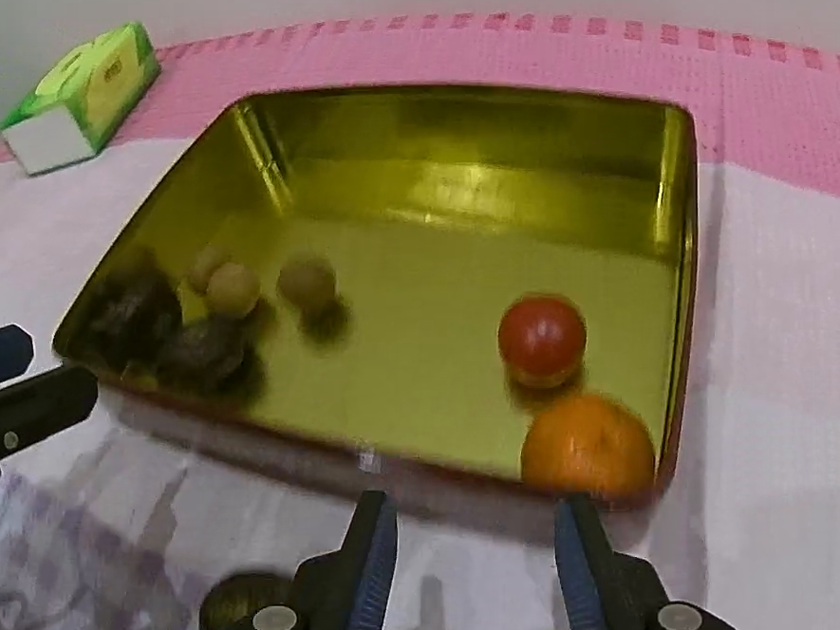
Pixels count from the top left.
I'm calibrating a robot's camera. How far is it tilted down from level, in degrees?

51

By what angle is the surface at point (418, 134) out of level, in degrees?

89

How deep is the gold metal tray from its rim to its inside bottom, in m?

0.044

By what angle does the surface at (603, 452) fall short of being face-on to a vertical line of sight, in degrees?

11

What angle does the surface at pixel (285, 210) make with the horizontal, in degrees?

1

